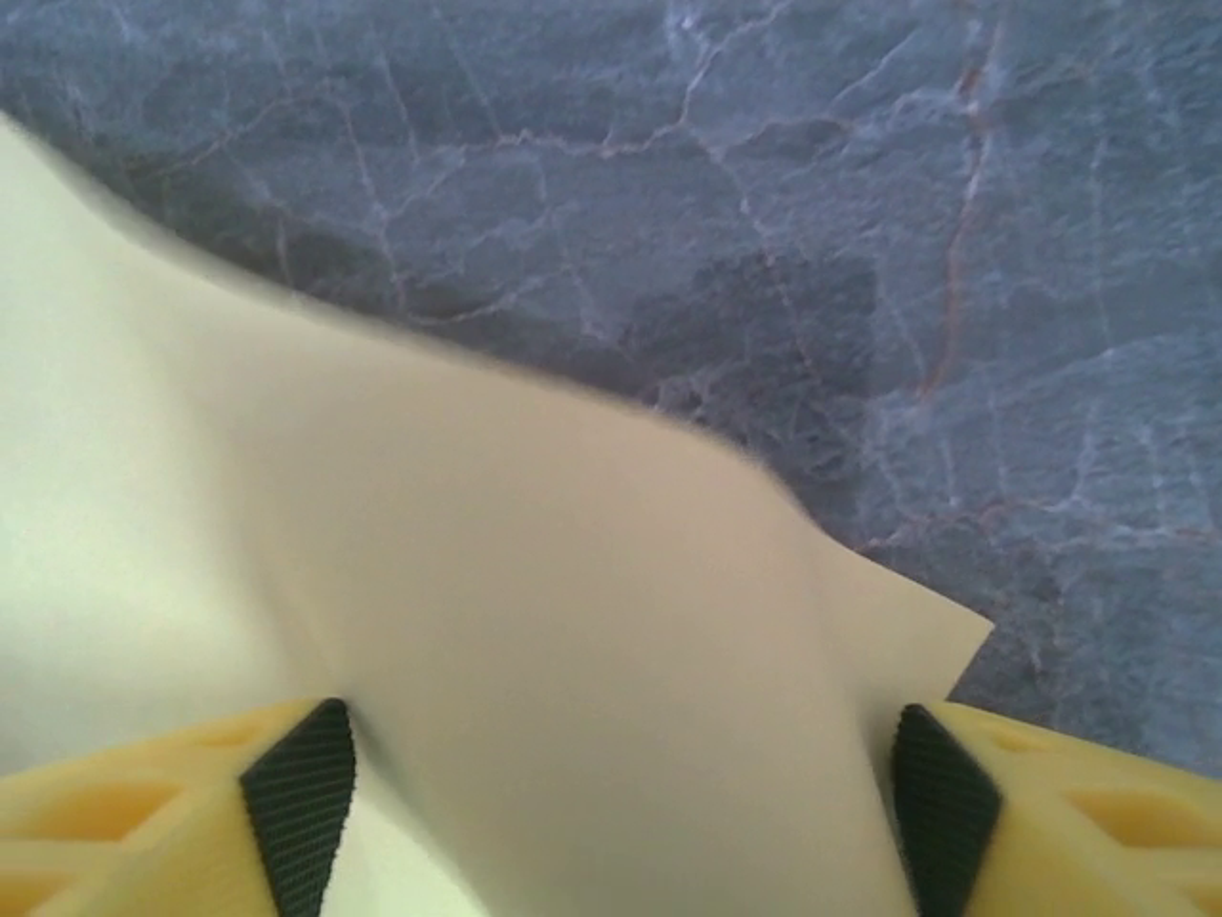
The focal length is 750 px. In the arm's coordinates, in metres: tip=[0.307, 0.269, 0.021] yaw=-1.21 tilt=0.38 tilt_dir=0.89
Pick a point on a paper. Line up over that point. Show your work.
Paper: pixel (573, 631)
Going straight down, the gripper lands at: (627, 718)
Offset right in the image ~ -0.007 m
Offset up in the image ~ 0.011 m
Image right, in the arm's axes = (cos(yaw), sin(yaw)) = (cos(-1.21), sin(-1.21)) = (0.353, -0.936)
Image up, in the arm's axes = (-sin(yaw), cos(yaw)) = (0.936, 0.353)
Move = offset right * image right + offset up * image up = -0.007 * (0.353, -0.936) + 0.011 * (0.936, 0.353) = (0.008, 0.010) m
Target = tip + move = (0.307, 0.269) + (0.008, 0.010) = (0.315, 0.279) m
Length of the move = sqrt(0.008**2 + 0.010**2) = 0.013 m
Lined up already (within 0.02 m)? 0.013 < 0.02, so yes
